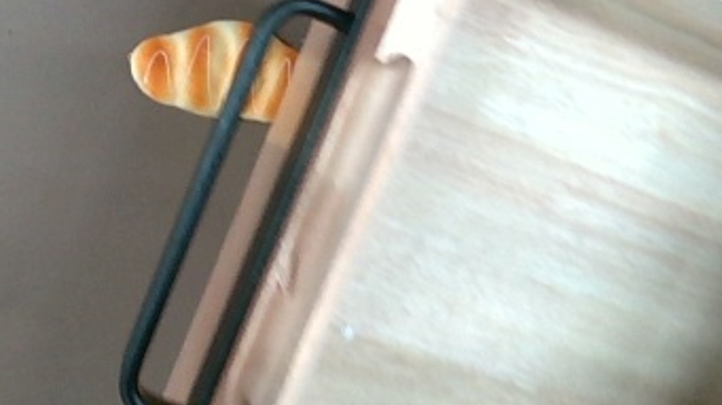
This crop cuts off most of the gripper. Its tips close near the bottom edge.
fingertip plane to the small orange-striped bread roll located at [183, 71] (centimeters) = 36.1
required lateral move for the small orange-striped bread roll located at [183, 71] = left
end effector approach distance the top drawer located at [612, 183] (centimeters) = 20.9
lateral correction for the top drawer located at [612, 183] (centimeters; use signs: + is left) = -17.4
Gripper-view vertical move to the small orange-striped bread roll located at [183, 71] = up
